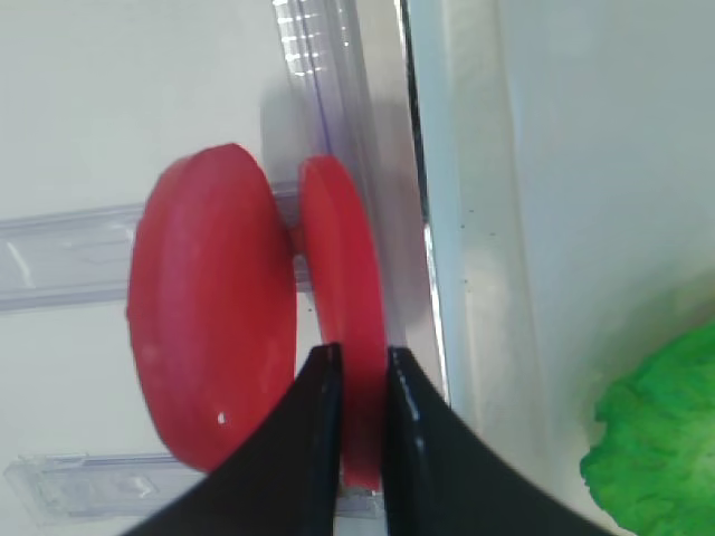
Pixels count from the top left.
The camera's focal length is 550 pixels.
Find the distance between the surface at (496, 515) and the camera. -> About 6.1 cm
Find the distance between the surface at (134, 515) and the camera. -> About 25.8 cm
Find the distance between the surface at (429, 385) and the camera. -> About 9.8 cm
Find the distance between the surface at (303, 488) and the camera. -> About 6.7 cm
